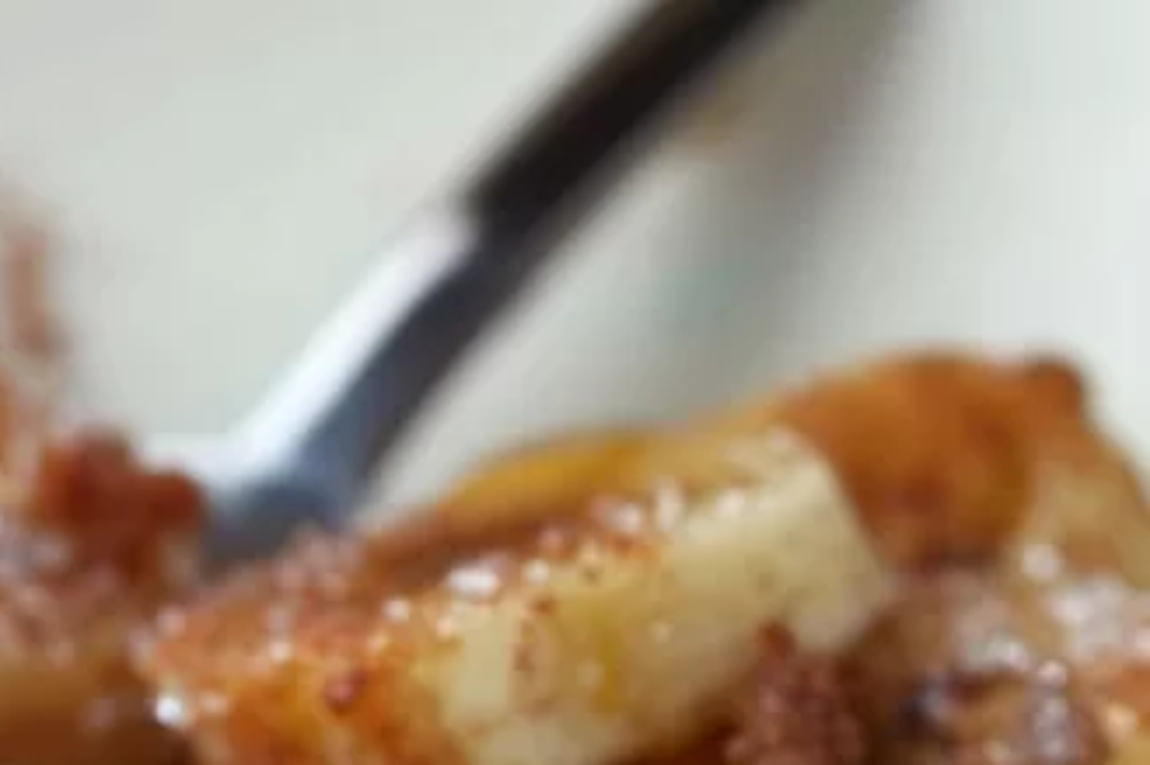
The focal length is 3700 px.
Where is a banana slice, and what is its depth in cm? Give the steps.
Pixel: (508, 644)
Edge pixels: (193, 749), (858, 525)
Span in the image = sqrt((858 - 193)**2 + (749 - 525)**2) = 702 px
Real span ~ 3.6 cm
Distance = focal length * real span / span in the image = 3700 * 3.6 / 702 = 19.0 cm
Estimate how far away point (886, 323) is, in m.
0.265
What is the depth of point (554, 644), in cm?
18.6
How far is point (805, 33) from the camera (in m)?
0.268
